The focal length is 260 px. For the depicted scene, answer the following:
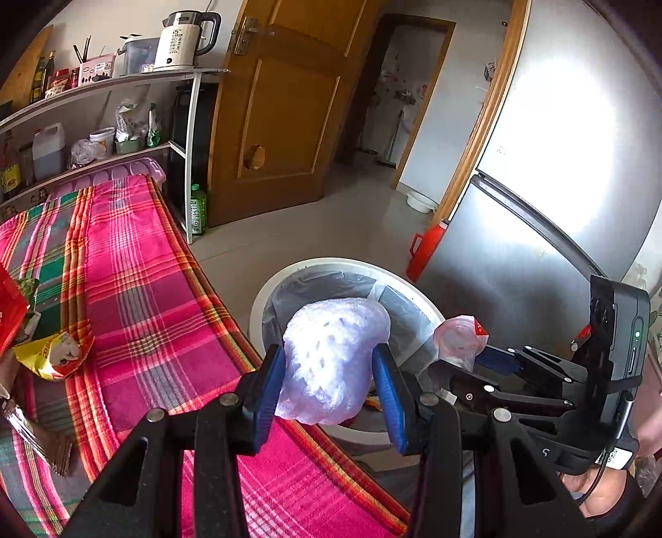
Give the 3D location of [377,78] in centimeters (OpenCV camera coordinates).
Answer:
(58.8, -239.2, 219.3)

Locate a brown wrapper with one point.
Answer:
[37, 439]

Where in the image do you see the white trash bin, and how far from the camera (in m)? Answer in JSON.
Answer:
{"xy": [264, 298], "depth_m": 0.256}

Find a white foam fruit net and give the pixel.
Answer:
(331,360)

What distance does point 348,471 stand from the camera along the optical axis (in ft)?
0.389

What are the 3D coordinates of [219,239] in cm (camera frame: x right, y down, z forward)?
(-48.9, -20.3, 106.9)

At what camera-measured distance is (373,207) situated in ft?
5.999

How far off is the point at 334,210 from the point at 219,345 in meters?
1.526

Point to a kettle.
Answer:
(186, 37)

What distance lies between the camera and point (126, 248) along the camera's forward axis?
0.193 metres

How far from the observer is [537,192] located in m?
0.400

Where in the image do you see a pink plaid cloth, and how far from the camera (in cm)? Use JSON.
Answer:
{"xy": [137, 281], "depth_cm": 17.5}

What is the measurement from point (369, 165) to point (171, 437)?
323.0 cm

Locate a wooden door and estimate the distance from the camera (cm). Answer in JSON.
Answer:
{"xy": [290, 107], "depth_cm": 97.3}

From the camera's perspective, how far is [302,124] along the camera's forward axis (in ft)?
3.588

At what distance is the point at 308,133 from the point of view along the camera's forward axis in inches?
45.98

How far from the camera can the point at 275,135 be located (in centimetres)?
103.8

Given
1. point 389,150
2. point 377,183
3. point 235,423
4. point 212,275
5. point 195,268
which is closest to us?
point 235,423

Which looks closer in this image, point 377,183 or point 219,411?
point 219,411

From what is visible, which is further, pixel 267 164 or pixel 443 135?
pixel 443 135

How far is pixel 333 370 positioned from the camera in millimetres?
91

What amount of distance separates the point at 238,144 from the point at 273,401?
1.119 metres

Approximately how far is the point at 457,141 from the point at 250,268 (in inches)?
79.20
